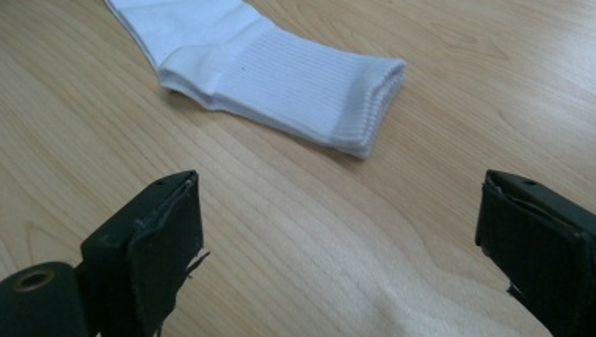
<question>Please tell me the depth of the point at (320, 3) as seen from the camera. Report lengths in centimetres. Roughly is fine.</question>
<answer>Around 27 centimetres.</answer>
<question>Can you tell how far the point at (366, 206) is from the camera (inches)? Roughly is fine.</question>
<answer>Around 7 inches.</answer>
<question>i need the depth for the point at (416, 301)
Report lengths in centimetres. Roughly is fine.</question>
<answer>Around 16 centimetres.</answer>
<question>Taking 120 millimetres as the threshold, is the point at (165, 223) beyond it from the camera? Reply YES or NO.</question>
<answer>NO.</answer>
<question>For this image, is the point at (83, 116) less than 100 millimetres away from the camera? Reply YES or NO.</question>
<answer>NO.</answer>
